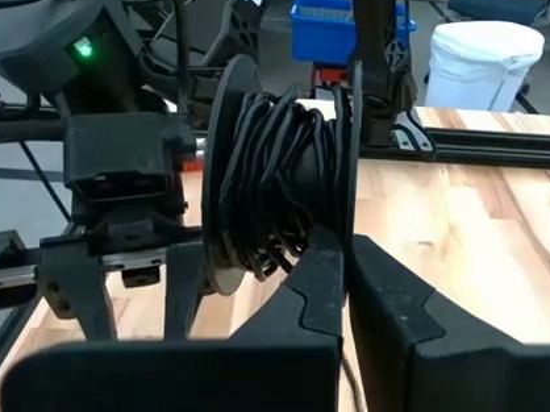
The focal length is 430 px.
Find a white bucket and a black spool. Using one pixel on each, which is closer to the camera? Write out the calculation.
White bucket: at (484, 50), depth ≈ 157.6 cm
Black spool: at (280, 169), depth ≈ 11.8 cm
Depths: 11.8 < 157.6
Closer: black spool
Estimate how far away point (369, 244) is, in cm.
9.5
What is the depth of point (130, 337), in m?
0.40
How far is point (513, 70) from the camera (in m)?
1.63
